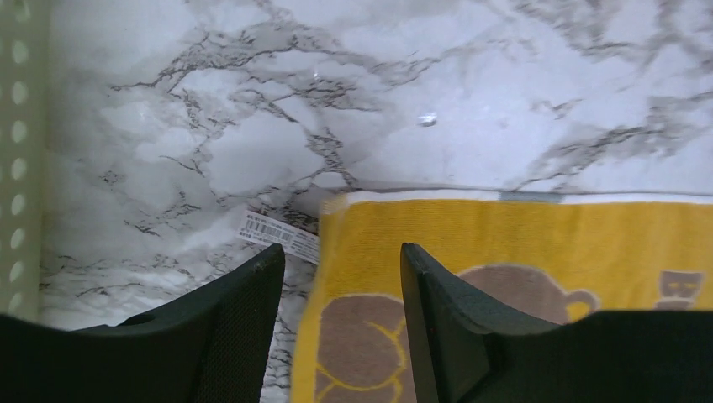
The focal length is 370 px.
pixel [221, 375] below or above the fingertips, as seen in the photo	below
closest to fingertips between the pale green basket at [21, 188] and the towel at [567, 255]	the pale green basket
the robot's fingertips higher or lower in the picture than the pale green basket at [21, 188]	lower
